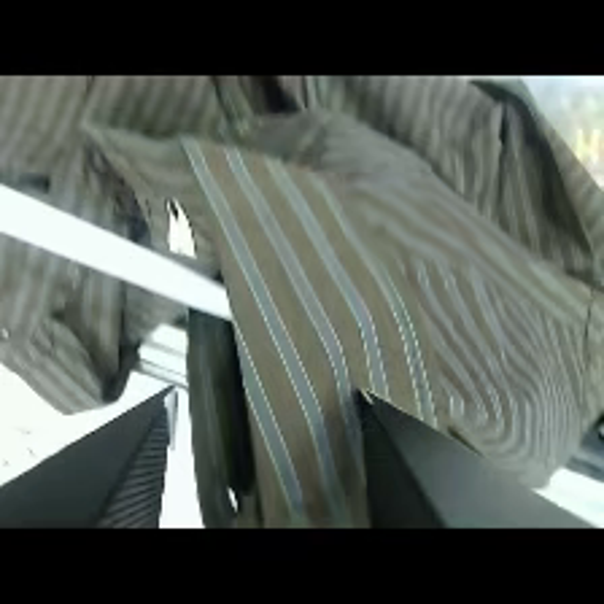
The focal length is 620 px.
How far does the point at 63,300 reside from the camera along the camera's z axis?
1.512ft

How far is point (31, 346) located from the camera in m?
0.463

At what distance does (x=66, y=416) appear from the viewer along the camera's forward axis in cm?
48.5

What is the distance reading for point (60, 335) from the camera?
0.464 m

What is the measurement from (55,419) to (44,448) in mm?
28

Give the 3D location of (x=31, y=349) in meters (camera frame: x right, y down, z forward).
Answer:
(-0.173, 0.012, 0.463)

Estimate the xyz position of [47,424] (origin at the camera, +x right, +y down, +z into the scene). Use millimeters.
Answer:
(-170, 72, 490)

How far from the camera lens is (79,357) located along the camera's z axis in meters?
0.467

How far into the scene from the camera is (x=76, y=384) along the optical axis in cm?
46.9

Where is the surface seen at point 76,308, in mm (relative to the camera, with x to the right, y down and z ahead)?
(-139, -19, 464)

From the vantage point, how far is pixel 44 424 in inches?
19.30

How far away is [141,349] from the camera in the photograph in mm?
474

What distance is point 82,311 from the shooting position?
18.30 inches
